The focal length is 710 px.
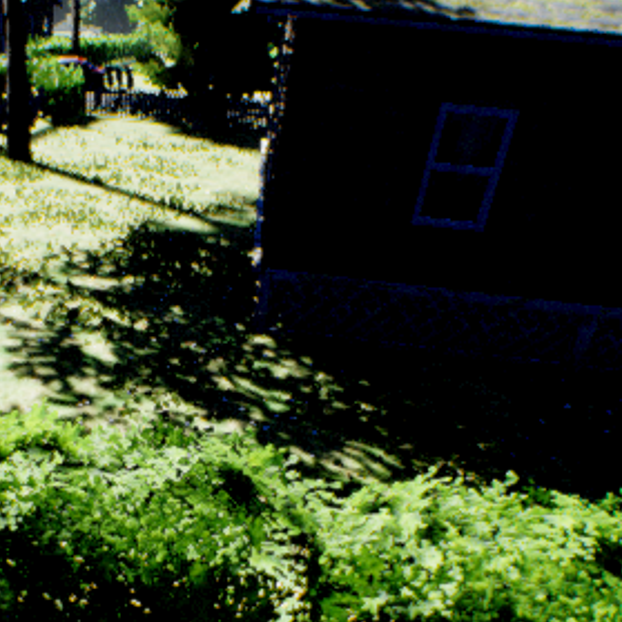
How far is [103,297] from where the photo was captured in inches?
487

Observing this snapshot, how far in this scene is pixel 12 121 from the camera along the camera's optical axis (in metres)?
22.4

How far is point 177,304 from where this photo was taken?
1261 centimetres

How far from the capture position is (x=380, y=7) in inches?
371

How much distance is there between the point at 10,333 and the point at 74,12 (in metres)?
46.5

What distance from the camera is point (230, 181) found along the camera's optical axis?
24.1 meters

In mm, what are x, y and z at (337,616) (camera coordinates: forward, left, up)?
(3908, -156, -1741)

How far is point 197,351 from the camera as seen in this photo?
1079cm

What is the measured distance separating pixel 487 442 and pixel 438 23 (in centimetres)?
494

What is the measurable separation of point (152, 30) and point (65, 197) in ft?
48.9

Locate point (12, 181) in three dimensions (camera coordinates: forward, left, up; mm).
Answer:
(20066, 8485, 3581)

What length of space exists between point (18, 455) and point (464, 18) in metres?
7.38

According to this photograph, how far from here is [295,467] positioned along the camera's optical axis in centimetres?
808

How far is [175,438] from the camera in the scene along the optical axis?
4.63 m

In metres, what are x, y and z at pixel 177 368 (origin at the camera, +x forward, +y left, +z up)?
(10.02, 1.93, -0.84)

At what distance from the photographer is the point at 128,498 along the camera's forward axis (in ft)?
12.7
